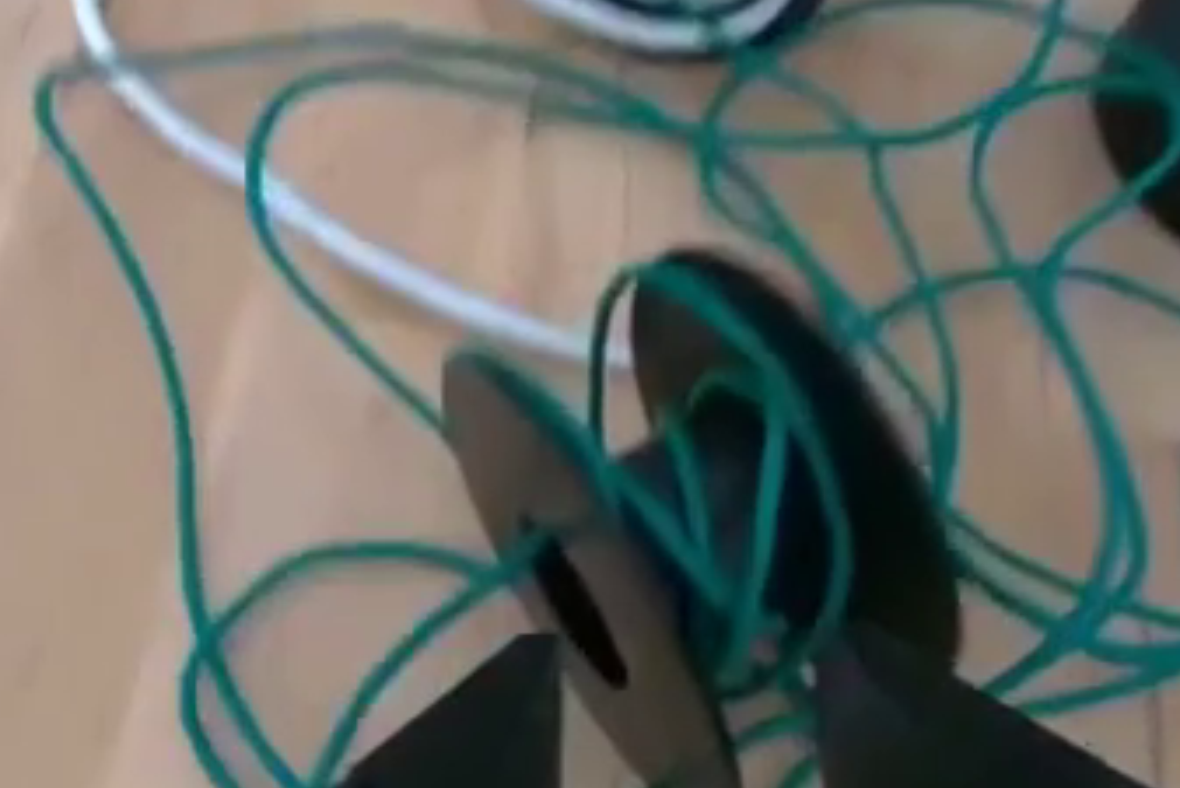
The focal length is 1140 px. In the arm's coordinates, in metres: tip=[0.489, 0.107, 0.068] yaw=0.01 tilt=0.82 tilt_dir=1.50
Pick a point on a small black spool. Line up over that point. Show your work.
Small black spool: at (688, 516)
Going straight down, the gripper lands at: (644, 779)
Gap right in the picture: about 0.002 m
Gap up in the picture: about 0.025 m
Picture right, in the arm's axes = (cos(yaw), sin(yaw)) = (cos(0.01), sin(0.01)) = (1.000, 0.010)
Picture up, in the arm's axes = (-sin(yaw), cos(yaw)) = (-0.010, 1.000)
Move = gap right * picture right + gap up * picture up = 0.002 * (1.000, 0.010) + 0.025 * (-0.010, 1.000) = (0.002, 0.025) m
Target = tip + move = (0.489, 0.107) + (0.002, 0.025) = (0.491, 0.132) m
Distance to move = sqrt(0.002^2 + 0.025^2) = 0.025 m
Lined up before the move (within 0.02 m)? 0.025 >= 0.02, so no
